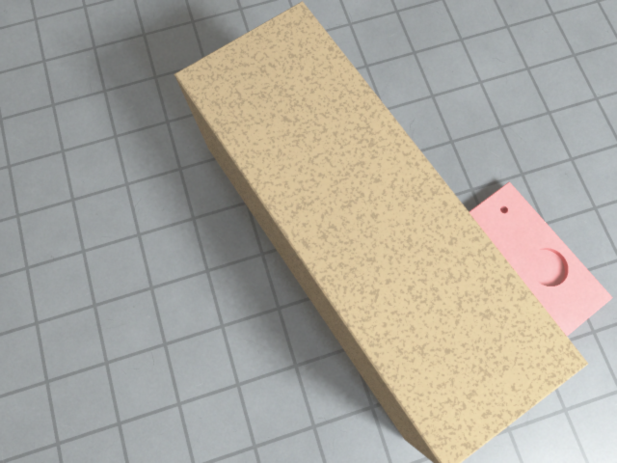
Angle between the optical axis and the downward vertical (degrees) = 15
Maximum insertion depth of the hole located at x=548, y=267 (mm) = 5
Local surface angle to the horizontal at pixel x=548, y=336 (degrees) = 0
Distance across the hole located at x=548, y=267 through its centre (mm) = 24
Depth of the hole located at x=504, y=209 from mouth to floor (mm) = 5
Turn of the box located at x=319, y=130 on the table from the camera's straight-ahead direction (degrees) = 35
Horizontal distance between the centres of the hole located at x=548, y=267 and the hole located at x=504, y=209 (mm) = 43
